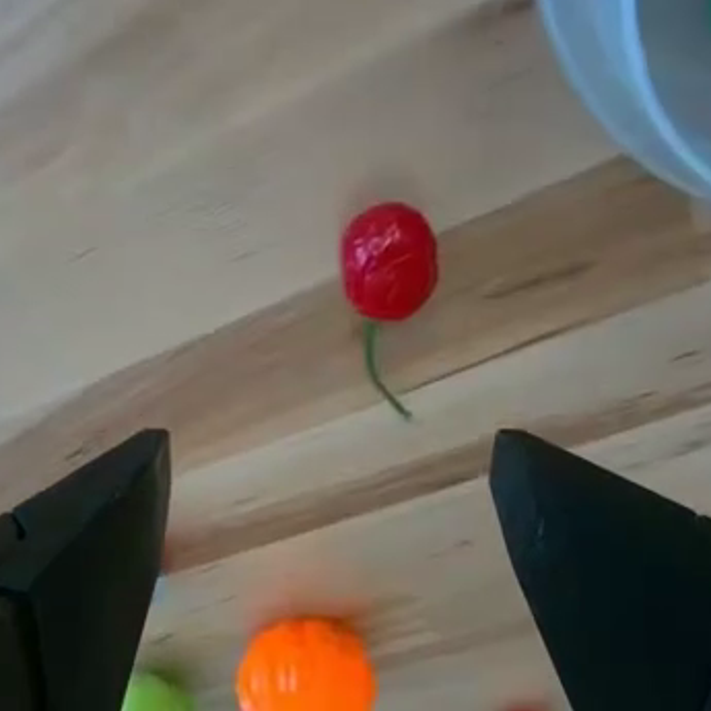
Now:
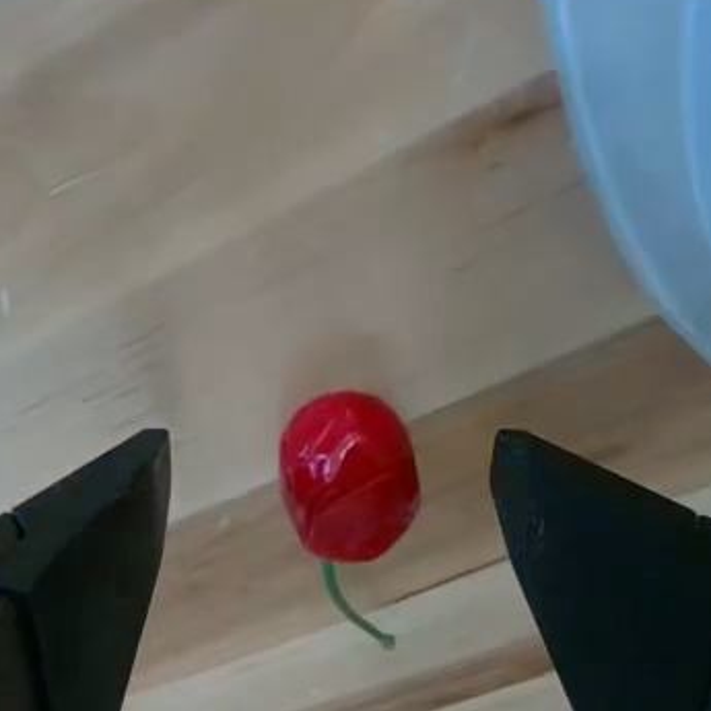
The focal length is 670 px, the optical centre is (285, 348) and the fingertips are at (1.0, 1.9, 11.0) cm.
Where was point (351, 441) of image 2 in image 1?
[394, 231]
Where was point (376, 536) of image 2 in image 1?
[410, 299]
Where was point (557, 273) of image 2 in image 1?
[545, 121]
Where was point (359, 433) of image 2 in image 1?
[397, 232]
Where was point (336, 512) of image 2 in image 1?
[377, 276]
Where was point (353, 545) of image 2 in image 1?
[394, 305]
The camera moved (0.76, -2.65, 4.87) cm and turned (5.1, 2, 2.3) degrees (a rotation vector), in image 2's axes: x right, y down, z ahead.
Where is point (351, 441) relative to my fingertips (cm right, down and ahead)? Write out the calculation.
Same point in image 1: (394, 231)
Lens distortion: small
Without the rotation = (394, 231) rotated by (-5.1, -2, -2.3) degrees = (365, 288)
Shift in y = 288 - 441 = -153 px
Pixels from centre = 288 - 348 = -60 px
Depth = (focal length * move down - pixels from centre * move ahead) / shift = (670 * (-2.65) - (-60) * 4.87) / (-153) = (-1775.5 - (-292.2)) / (-153) = -1483.3 / (-153) = 9.7 cm
Right of the camera = (x - centre x) * depth / focal length = (351 - 285) * 9.7 / 670 = 1.0 cm
Down from the camera = (y - centre y) * depth / focal length = (441 - 348) * 9.7 / 670 = 1.3 cm
Offset = (right, down, depth) - fingertips = (1.0, 1.3, 9.7) - (1.0, 1.9, 11.0) = (0.0, -0.6, -1.3) cm
Is that point where the fingertips would close? yes
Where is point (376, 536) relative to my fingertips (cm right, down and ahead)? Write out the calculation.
Same point in image 1: (410, 299)
Lens distortion: small
Without the rotation = (410, 299) rotated by (-5.1, -2, -2.3) degrees = (385, 354)
Shift in y = 354 - 536 = -182 px
Pixels from centre = 354 - 348 = 6 px
Depth = (focal length * move down - pixels from centre * move ahead) / shift = (670 * (-2.65) - 6 * 4.87) / (-182) = (-1775.5 - 29.22) / (-182) = -1804.72 / (-182) = 9.9 cm
Right of the camera = (x - centre x) * depth / focal length = (376 - 285) * 9.9 / 670 = 1.3 cm
Down from the camera = (y - centre y) * depth / focal length = (536 - 348) * 9.9 / 670 = 2.8 cm
Offset = (right, down, depth) - fingertips = (1.3, 2.8, 9.9) - (1.0, 1.9, 11.0) = (0.3, 0.9, -1.1) cm
Is that point where the fingertips would close? yes
